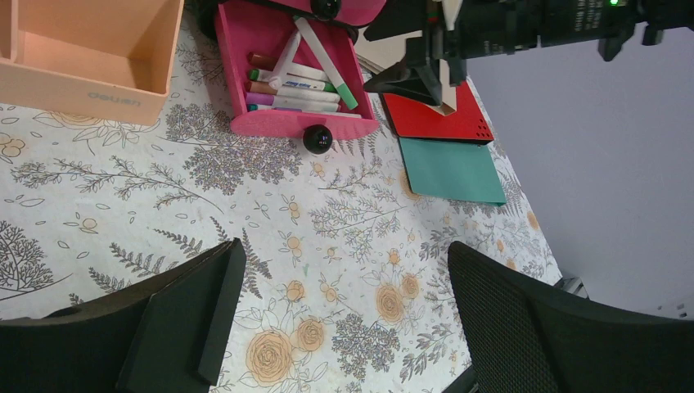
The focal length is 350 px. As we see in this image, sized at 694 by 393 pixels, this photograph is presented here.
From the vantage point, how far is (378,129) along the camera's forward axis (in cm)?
47.9

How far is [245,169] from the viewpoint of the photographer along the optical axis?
324 millimetres

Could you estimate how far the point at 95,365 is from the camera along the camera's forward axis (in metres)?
0.06

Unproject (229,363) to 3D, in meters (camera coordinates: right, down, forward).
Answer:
(-0.086, 0.119, 0.254)

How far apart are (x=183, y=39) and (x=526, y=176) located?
28.76 inches

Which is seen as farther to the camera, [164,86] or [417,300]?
[417,300]

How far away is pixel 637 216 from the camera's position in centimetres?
66.8

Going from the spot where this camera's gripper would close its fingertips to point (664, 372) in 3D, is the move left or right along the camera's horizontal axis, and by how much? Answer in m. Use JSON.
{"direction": "right", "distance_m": 0.047}

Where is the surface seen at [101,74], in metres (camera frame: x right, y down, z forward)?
(-0.191, -0.097, 0.270)

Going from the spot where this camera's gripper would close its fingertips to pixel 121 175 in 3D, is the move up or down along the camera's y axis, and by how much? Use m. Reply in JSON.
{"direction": "up", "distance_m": 0.037}

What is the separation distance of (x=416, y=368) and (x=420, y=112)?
0.36m

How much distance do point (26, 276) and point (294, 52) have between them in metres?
0.30

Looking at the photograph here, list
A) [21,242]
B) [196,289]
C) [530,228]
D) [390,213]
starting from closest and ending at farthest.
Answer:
[196,289]
[21,242]
[390,213]
[530,228]

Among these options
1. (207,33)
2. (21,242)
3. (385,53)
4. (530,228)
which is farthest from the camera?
(530,228)

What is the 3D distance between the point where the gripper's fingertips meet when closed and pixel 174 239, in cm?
17.0

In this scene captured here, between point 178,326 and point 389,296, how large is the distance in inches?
12.13

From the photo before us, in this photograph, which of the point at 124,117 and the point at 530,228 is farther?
the point at 530,228

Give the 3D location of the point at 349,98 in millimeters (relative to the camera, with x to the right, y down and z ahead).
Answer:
(0, -119, 414)

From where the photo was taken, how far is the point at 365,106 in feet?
1.38

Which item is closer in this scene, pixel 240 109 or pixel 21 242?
pixel 21 242

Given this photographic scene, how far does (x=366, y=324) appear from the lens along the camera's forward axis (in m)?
0.34

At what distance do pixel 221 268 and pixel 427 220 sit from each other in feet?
1.25

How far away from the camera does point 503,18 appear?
247 mm

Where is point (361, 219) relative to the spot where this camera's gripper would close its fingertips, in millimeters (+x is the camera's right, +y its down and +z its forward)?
(16, 3, 245)

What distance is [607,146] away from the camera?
683 millimetres

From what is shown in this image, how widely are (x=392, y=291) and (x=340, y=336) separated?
87 mm

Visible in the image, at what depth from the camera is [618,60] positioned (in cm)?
65.4
